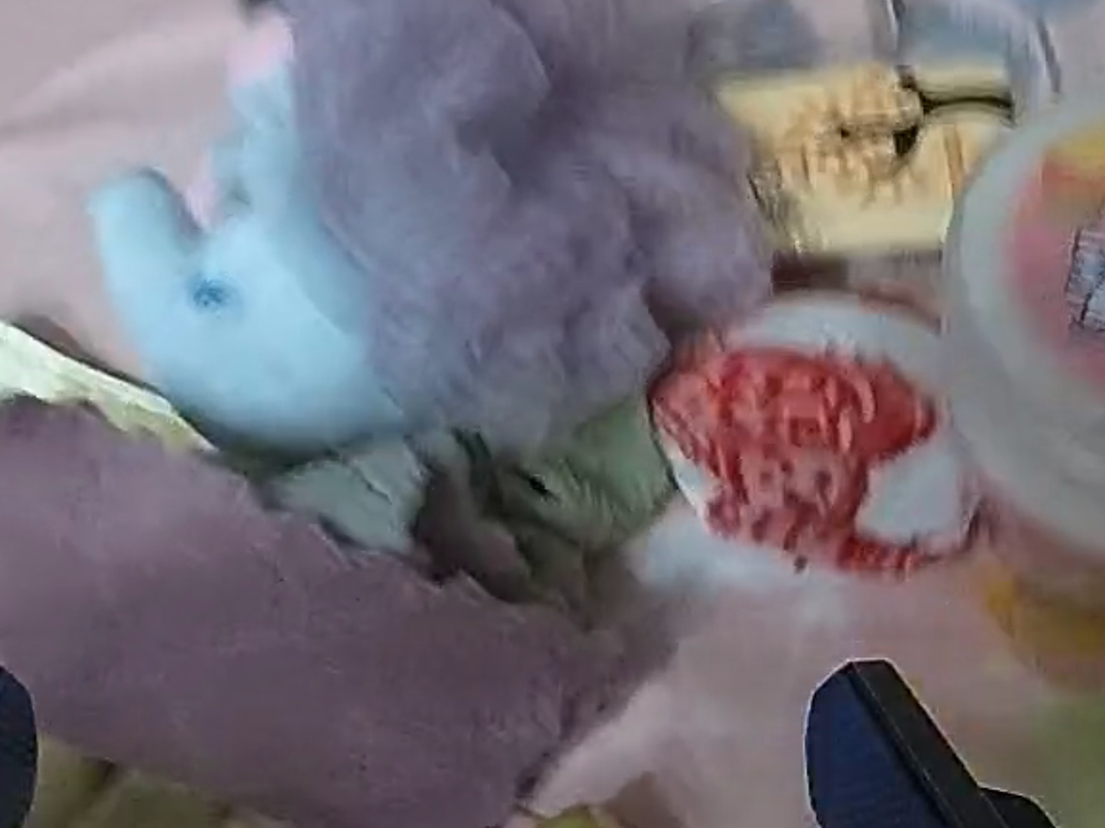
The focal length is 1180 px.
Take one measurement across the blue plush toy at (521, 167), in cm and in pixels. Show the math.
Real size ≈ 13.3 cm
Edge pixels: (112, 182), (744, 159)
Size in pixels = √((744 - 112)² + (182 - 159)²) = 632 px
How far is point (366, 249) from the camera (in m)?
0.19
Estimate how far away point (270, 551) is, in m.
0.19
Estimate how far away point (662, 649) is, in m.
0.23
